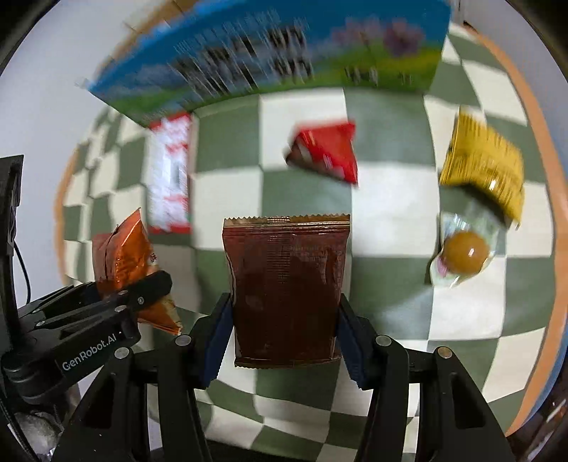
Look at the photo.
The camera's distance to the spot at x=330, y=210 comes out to 165 mm.
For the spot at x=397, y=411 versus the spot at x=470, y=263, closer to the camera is the spot at x=397, y=411.
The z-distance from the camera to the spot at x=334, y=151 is 159 mm.
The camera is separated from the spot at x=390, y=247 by 154 mm.
